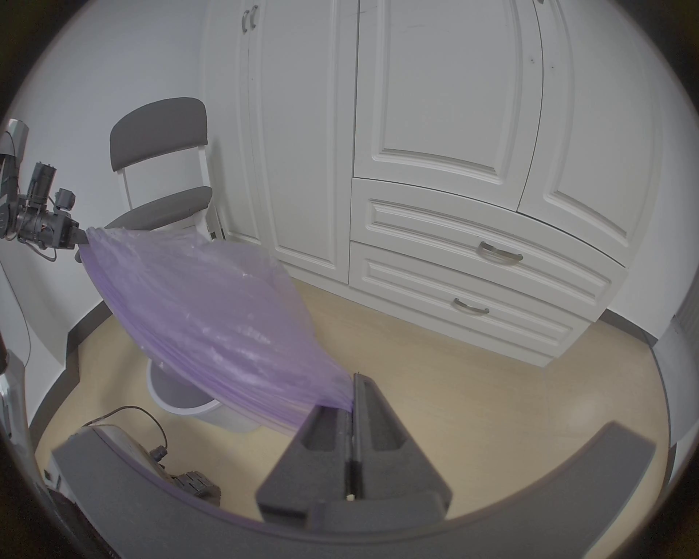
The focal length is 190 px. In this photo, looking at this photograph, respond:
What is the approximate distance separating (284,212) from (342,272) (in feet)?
0.982

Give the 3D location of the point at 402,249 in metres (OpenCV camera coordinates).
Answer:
(0.142, -0.083, 0.496)

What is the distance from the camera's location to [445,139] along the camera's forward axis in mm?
309

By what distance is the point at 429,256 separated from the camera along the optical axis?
46.7 centimetres

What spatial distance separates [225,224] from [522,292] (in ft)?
4.118

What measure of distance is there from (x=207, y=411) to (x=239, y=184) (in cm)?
79.1

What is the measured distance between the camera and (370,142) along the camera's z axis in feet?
1.251

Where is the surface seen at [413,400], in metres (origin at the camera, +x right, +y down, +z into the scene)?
(0.169, 0.318, 0.435)

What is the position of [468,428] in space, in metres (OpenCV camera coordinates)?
(0.308, 0.383, 0.357)

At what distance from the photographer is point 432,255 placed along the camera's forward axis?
1.509ft

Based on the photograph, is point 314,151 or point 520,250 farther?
point 314,151

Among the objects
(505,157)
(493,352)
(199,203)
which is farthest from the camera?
(493,352)

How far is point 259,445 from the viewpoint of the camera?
0.326 meters

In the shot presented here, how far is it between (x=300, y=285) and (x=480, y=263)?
0.664 metres

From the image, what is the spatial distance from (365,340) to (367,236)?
0.325 metres

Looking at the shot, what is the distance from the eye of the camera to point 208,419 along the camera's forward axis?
215 millimetres

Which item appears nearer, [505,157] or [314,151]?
[505,157]

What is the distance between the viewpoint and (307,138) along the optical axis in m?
0.439

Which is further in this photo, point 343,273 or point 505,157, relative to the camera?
point 343,273

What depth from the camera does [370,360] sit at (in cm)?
53.4

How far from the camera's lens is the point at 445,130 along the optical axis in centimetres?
29.7

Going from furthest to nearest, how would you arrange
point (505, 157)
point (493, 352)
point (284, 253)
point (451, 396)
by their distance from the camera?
1. point (284, 253)
2. point (493, 352)
3. point (451, 396)
4. point (505, 157)

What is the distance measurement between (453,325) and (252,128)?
3.099 feet
